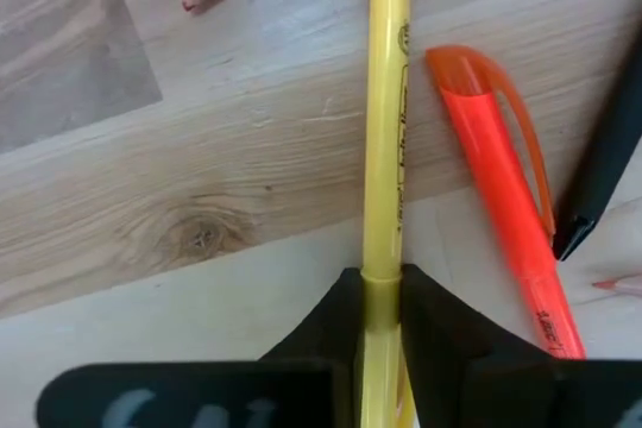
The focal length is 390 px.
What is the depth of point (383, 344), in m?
0.099
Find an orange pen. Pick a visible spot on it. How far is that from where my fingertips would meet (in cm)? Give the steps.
Where the fingertips would meet: at (379, 285), depth ≈ 11.0 cm
Orange pen: at (471, 76), depth ≈ 8.9 cm
Ahead = object depth - fingertip depth = 8.9 - 11.0 = -2.1 cm
Right of the fingertips ≈ 1.9 cm
Down from the fingertips ≈ -5.2 cm
Total distance = √(ahead² + right² + down²) = √((-2.1)² + 1.9² + (-5.2)²) = 5.9 cm
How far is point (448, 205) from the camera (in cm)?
10.0
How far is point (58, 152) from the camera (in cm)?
9.7
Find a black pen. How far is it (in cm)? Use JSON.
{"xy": [599, 177], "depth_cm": 9.5}
